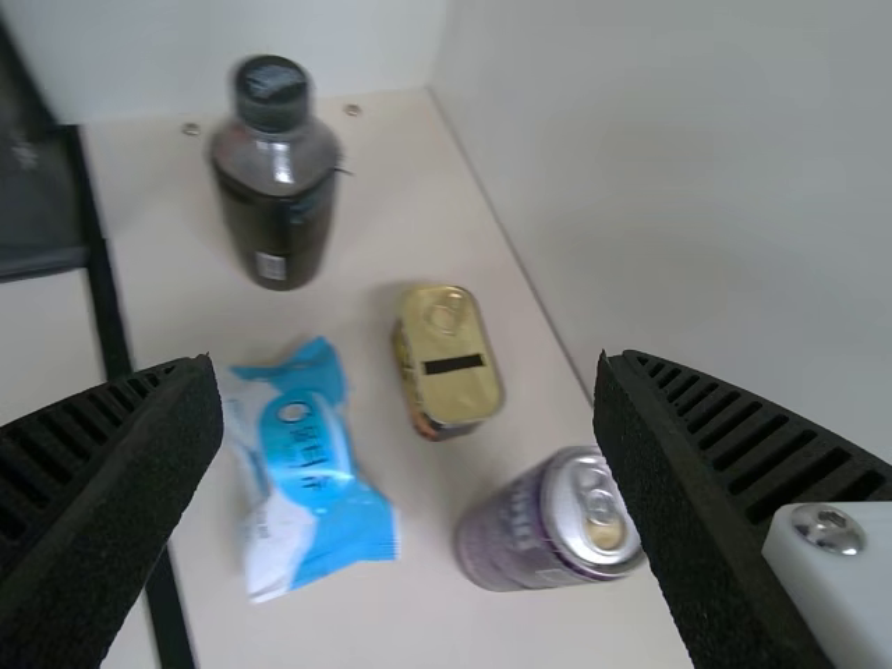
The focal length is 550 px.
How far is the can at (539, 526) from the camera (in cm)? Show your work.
Physical span ≈ 5.0 cm
Endpoints: (518, 478), (565, 584)
Span in pixels = √((565 − 518)² + (584 − 478)²) = 116 px
Distance from the camera = focal length × physical span / span in pixels = 550 × 5.0 / 116 = 23.7 cm
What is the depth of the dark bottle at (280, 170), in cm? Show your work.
Physical span ≈ 7.3 cm
Endpoints: (217, 186), (339, 157)
Span in pixels = √((339 − 217)² + (186 − 157)²) = 125 px
Distance from the camera = focal length × physical span / span in pixels = 550 × 7.3 / 125 = 32.1 cm
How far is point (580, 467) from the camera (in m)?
0.237
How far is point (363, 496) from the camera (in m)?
0.307
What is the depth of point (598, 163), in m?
0.364
